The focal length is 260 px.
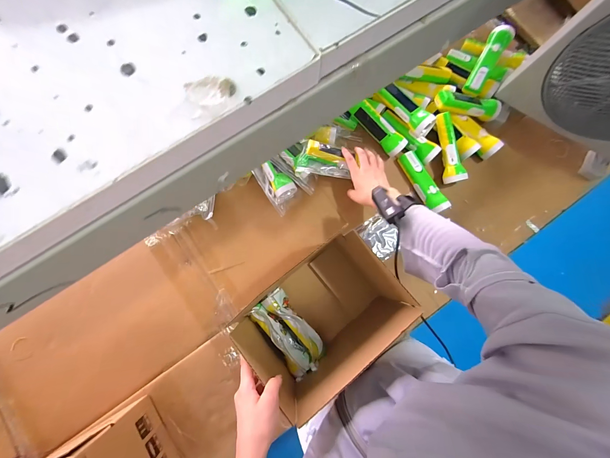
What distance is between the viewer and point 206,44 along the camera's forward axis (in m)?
0.115

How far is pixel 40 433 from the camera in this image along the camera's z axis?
1.787 feet

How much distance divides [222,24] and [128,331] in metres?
0.698

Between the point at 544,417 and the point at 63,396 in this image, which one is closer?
the point at 544,417

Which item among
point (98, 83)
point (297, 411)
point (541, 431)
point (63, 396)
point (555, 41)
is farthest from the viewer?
point (63, 396)

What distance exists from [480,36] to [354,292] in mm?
788

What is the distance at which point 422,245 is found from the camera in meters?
0.404

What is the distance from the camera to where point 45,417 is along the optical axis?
0.554 m

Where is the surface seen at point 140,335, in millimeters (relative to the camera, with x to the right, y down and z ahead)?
(-394, 255, 611)

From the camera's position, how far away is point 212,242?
0.588 m

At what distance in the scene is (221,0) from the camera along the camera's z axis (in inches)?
4.68

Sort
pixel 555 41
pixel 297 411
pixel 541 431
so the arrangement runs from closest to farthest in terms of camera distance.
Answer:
pixel 541 431
pixel 297 411
pixel 555 41

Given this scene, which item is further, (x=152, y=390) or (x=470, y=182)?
(x=470, y=182)

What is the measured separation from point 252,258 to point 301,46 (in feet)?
1.769

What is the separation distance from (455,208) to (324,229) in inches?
14.14

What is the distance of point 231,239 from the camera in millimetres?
596

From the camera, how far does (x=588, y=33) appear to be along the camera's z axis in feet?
1.505

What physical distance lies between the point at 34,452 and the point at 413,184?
3.338 ft

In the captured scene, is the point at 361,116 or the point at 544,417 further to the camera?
the point at 361,116

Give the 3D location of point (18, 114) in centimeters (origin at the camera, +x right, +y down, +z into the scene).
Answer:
(-12.1, -4.8, 10.8)

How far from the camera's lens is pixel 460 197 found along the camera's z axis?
67.3 centimetres

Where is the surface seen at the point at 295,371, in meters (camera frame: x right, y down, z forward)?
(-0.019, 0.284, 0.511)

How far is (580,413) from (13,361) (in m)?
0.913
